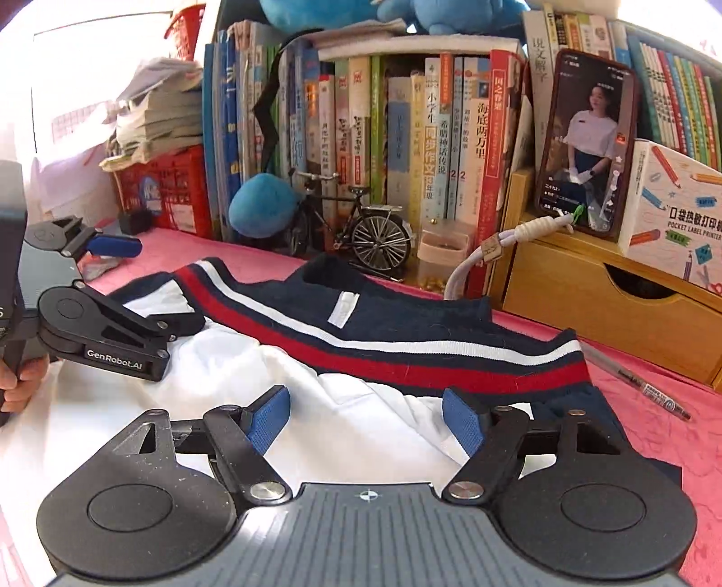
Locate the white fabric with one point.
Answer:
(316, 407)

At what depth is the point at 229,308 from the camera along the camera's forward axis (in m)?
0.230

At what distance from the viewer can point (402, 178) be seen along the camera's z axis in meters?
0.330

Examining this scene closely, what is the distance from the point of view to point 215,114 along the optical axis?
329 mm

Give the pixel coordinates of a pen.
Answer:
[641,384]

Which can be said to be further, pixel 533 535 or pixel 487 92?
pixel 487 92

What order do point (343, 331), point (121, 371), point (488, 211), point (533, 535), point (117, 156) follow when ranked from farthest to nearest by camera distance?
point (117, 156)
point (488, 211)
point (343, 331)
point (121, 371)
point (533, 535)

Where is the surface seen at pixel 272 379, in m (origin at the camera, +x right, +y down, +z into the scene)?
(-0.044, 0.031, 0.149)

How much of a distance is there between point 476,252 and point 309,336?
0.152m

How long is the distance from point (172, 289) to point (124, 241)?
0.066 m

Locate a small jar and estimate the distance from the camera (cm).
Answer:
(442, 253), 28.9 cm

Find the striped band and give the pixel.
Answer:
(406, 361)

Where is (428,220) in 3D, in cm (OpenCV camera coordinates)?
(5.9, -8.9, 32.2)

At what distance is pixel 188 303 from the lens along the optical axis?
0.229m

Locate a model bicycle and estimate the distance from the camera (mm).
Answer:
[361, 226], 344 mm

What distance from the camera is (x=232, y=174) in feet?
1.210

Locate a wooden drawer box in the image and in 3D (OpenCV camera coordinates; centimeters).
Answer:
[609,298], at (19.3, -1.0, 22.2)

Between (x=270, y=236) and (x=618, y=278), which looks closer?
(x=618, y=278)

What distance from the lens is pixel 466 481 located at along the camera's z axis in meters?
0.059

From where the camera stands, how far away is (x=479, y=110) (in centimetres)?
24.4

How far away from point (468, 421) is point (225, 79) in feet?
1.378

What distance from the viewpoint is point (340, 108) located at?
30.9cm

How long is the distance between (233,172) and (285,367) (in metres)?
0.319
